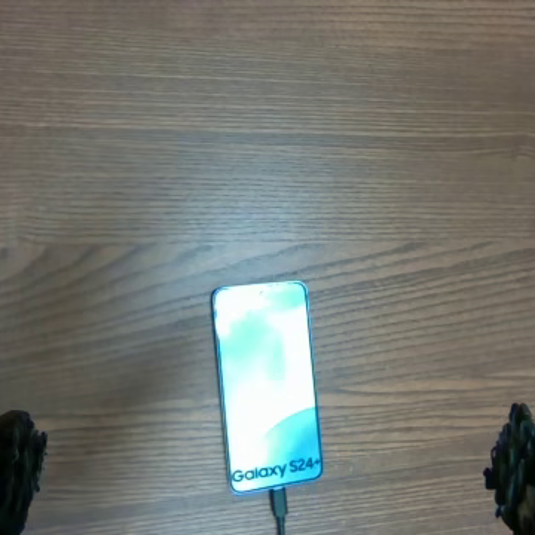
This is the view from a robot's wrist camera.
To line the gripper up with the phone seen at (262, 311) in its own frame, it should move 1.0 cm left and 12.4 cm down.
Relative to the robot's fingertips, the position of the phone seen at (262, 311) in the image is higher.
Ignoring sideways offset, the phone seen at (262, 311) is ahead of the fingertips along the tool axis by 25.4 cm.
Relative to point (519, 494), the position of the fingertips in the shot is higher.
